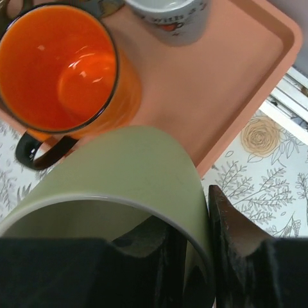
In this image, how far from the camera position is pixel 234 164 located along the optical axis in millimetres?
279

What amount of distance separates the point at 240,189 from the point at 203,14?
0.168m

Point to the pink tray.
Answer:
(233, 84)

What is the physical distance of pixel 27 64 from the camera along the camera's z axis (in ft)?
0.761

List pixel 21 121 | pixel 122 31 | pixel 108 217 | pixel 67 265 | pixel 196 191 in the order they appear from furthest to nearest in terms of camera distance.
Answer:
pixel 122 31, pixel 21 121, pixel 108 217, pixel 196 191, pixel 67 265

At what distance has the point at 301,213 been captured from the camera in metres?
0.266

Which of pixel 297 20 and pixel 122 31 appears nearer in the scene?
pixel 297 20

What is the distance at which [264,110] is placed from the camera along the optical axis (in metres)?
0.285

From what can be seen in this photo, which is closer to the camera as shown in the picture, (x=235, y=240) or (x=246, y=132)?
(x=235, y=240)

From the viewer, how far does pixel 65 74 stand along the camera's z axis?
28.3 centimetres

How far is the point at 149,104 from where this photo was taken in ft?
0.907

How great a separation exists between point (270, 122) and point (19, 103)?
0.221 meters

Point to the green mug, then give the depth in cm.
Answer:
(137, 167), 10.6 cm

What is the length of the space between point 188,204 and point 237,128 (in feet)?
0.535

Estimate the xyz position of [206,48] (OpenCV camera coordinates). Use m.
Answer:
(0.051, -0.102, 0.263)

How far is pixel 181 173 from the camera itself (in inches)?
4.63

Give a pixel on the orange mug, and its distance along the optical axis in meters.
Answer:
[56, 64], 0.266 meters

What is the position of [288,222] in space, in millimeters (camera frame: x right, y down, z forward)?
(140, 71, 269)

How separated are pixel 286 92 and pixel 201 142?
127 mm

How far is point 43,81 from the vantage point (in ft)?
0.847
